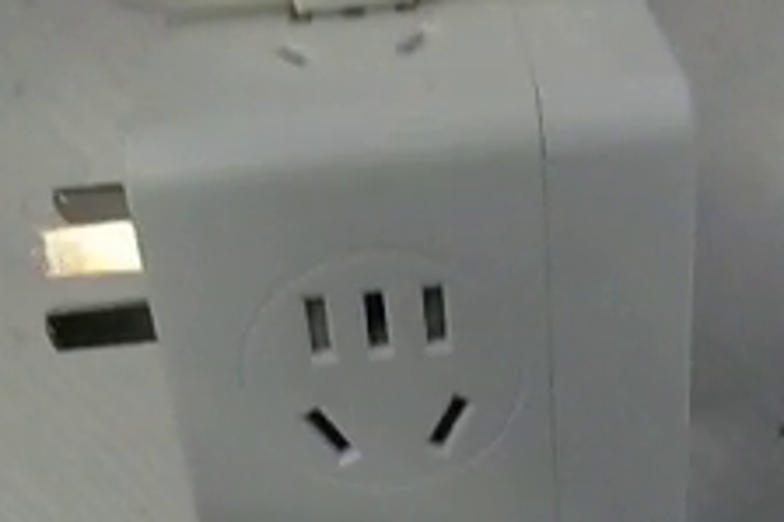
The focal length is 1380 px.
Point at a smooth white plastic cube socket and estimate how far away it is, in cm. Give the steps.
Pixel: (421, 215)
Edges: (153, 297), (692, 239)
Size in pixels = √((692 - 153)² + (297 - 239)²) = 542 px
Physical size ≈ 5.5 cm
Distance = focal length × physical size / size in pixels = 1380 × 5.5 / 542 = 14.0 cm
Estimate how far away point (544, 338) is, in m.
0.145
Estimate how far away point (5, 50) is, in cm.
24.6
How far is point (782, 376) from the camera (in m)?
0.204
